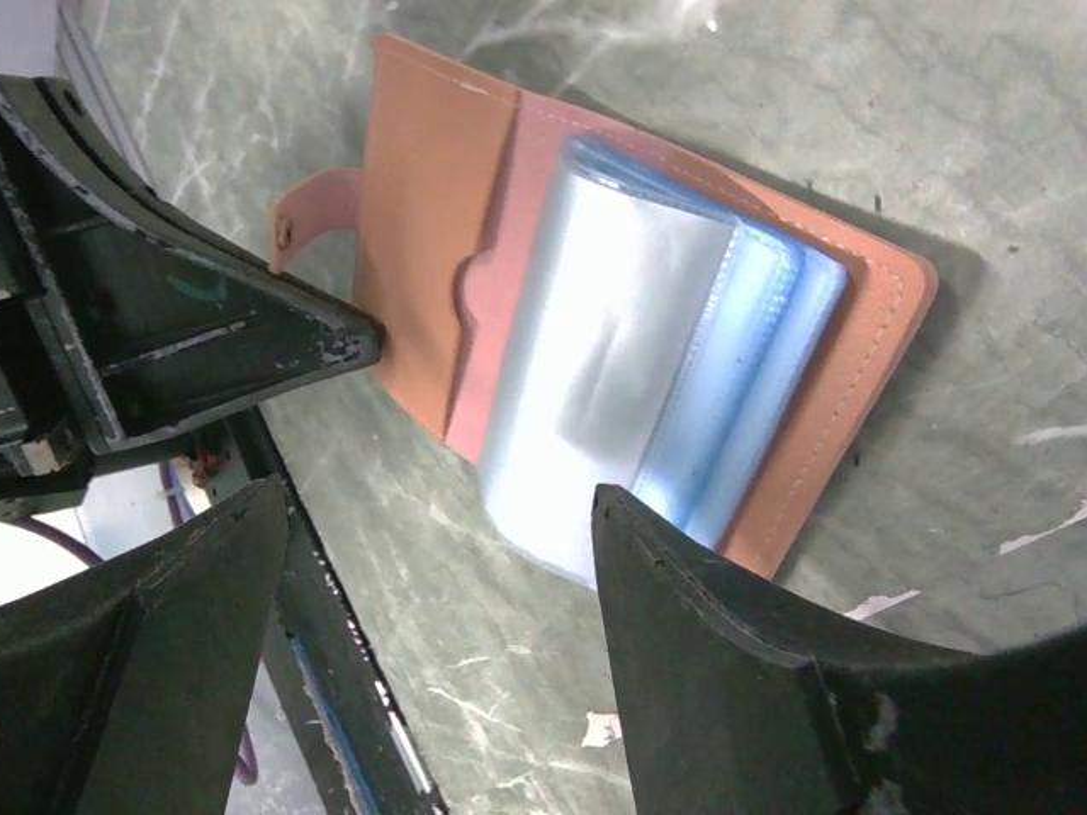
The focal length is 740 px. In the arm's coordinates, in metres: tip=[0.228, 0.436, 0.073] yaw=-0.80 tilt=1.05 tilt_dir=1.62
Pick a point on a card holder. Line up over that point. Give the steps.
Card holder: at (467, 134)
Spot straight below the gripper: (567, 459)
Error right in the image ≈ -0.042 m
Error up in the image ≈ 0.074 m
Image right, in the arm's axes = (cos(yaw), sin(yaw)) = (cos(-0.80), sin(-0.80)) = (0.697, -0.717)
Image up, in the arm's axes = (-sin(yaw), cos(yaw)) = (0.717, 0.697)
Move = error right · image right + error up · image up = -0.042 · (0.697, -0.717) + 0.074 · (0.717, 0.697) = (0.024, 0.082) m
New position = tip + move = (0.228, 0.436) + (0.024, 0.082) = (0.252, 0.518) m
Length of the move = √(0.024² + 0.082²) = 0.085 m
Lined up before moving (within 0.02 m)? 0.085 ≥ 0.02, so no
